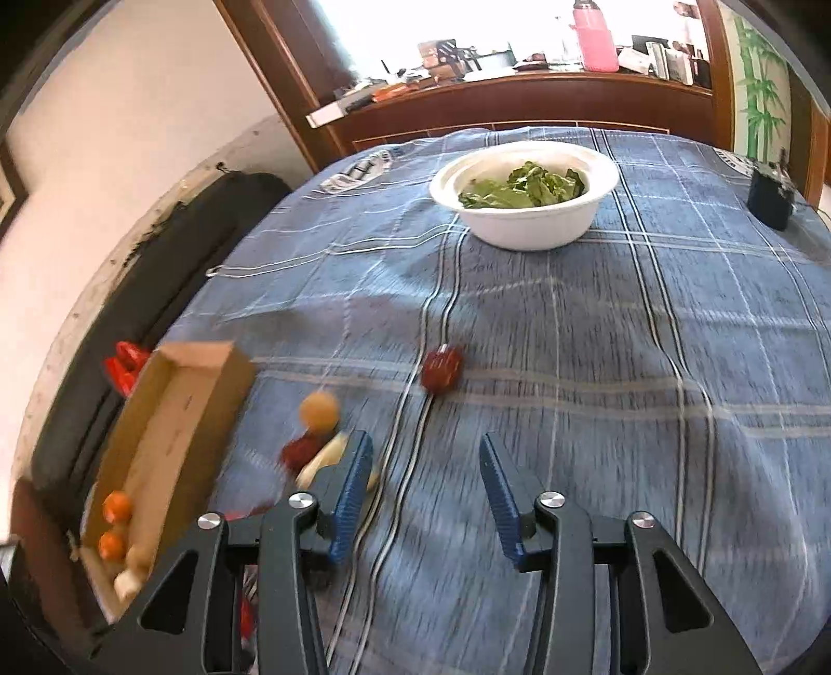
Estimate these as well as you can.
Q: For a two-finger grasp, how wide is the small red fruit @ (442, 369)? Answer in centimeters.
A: Roughly 2.2 cm.
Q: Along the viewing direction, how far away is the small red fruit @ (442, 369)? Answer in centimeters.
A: Somewhere near 17.7 cm.
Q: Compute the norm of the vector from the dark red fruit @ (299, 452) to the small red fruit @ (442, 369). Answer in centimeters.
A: approx 9.7 cm
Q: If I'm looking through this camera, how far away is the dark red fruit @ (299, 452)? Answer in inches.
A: Estimated at 6.8 in.
